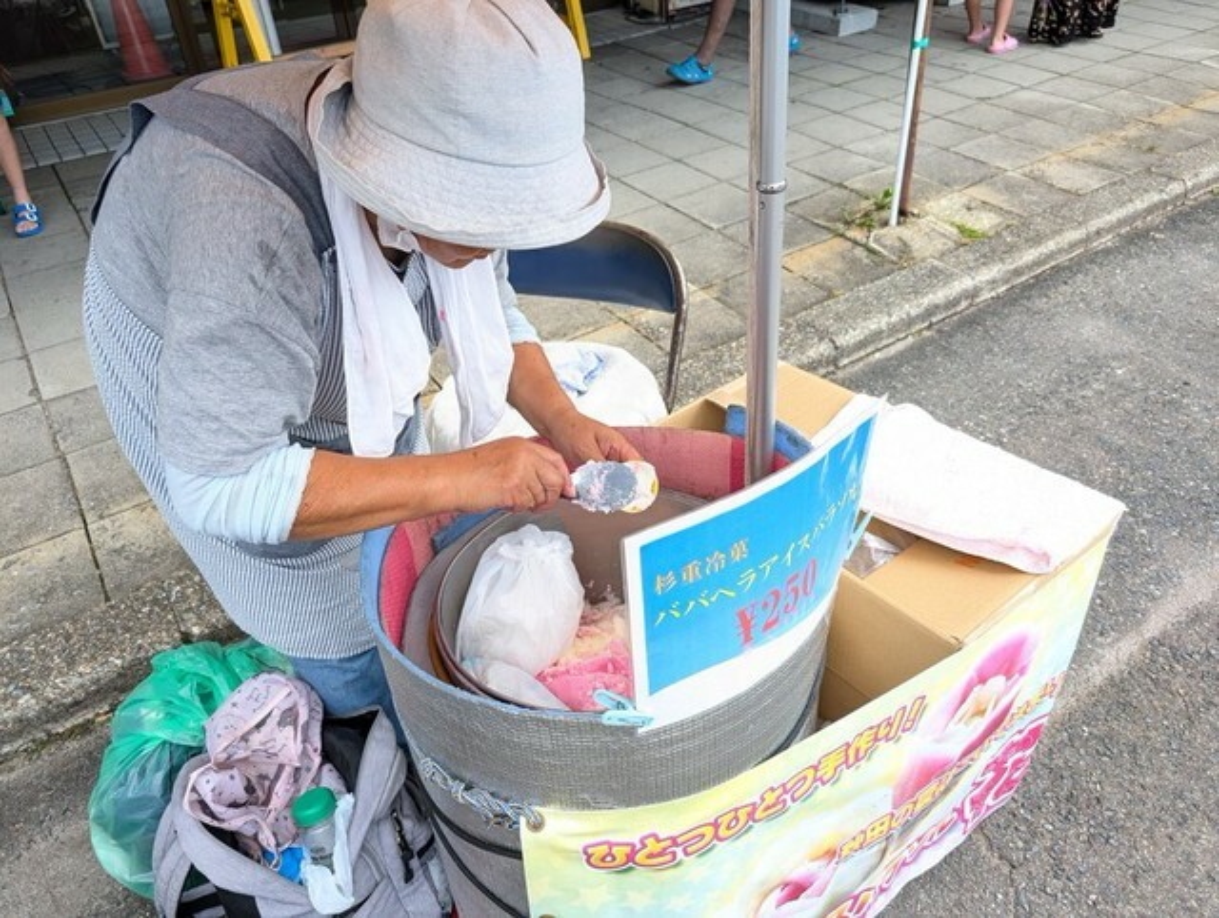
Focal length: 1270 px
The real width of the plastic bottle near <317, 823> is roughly 0.05m.
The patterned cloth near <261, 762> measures 0.21m across.
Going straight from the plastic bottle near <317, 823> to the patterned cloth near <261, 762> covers 0.13m.
